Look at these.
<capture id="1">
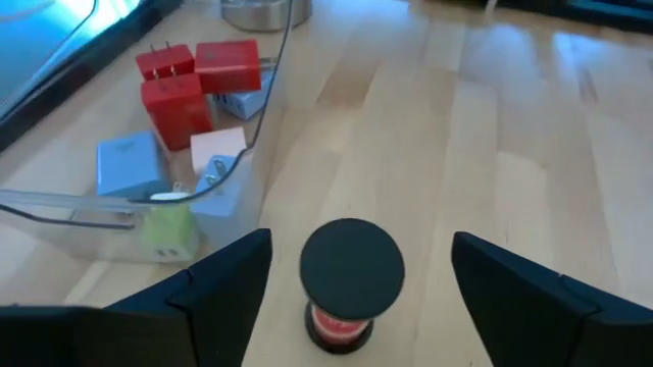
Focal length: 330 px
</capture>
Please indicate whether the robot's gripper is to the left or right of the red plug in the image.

right

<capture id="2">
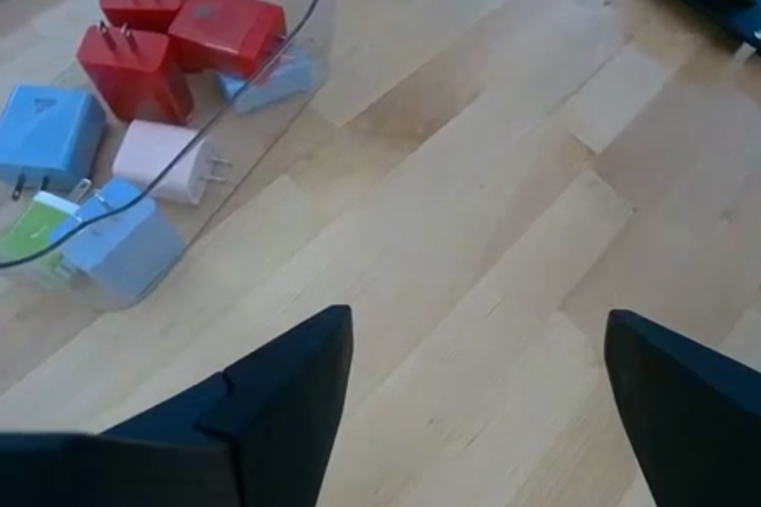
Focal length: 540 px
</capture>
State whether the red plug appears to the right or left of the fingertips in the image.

left

